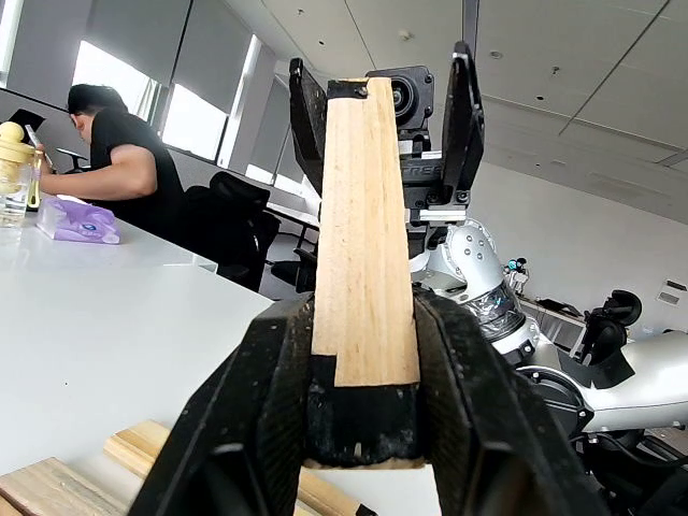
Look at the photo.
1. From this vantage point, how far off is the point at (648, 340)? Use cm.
Roughly 30.6 cm.
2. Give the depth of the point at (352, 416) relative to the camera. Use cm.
7.2 cm.
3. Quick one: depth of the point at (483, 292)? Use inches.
11.3 in or so.
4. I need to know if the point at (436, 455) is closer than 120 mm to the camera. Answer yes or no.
yes
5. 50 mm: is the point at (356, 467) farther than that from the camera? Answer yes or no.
yes
